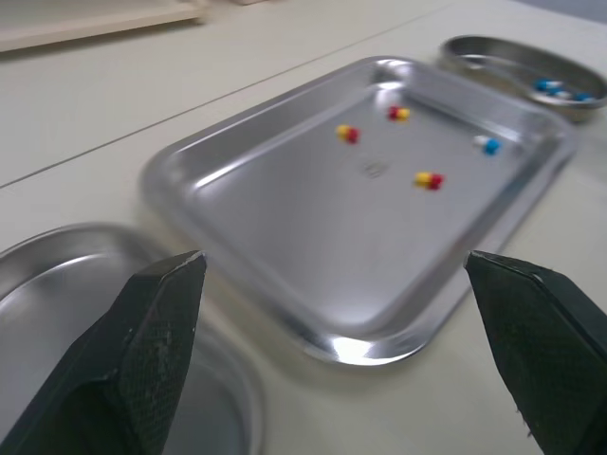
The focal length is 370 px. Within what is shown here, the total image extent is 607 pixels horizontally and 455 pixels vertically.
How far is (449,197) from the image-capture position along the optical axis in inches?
10.78

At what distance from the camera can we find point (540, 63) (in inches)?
16.52

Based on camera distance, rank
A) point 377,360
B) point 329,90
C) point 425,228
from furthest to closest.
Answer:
point 329,90 → point 425,228 → point 377,360

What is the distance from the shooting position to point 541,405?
7.1 centimetres

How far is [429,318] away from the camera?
0.17 m

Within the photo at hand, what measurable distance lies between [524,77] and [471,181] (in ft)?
0.73

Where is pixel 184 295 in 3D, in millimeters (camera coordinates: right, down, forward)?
(-27, 15, 83)

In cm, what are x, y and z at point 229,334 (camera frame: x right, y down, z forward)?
(-3.8, 5.3, 18.8)

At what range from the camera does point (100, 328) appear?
63mm

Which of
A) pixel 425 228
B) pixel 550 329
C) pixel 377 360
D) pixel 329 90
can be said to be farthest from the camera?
pixel 329 90

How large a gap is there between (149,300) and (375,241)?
0.614ft

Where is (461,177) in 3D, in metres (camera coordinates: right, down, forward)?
(0.122, -0.040, 0.291)

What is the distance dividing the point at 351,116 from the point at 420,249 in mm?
164

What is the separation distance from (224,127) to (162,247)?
4.09 inches

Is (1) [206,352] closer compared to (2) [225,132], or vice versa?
(1) [206,352]

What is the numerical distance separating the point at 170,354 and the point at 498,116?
35.6 centimetres

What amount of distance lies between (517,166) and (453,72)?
0.504 feet

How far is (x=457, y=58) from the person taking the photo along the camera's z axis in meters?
0.39

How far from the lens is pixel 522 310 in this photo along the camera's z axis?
0.08m

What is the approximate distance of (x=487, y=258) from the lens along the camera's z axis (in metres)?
0.09

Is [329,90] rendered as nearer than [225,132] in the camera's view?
No

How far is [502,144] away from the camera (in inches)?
12.79

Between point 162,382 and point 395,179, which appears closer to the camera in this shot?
point 162,382
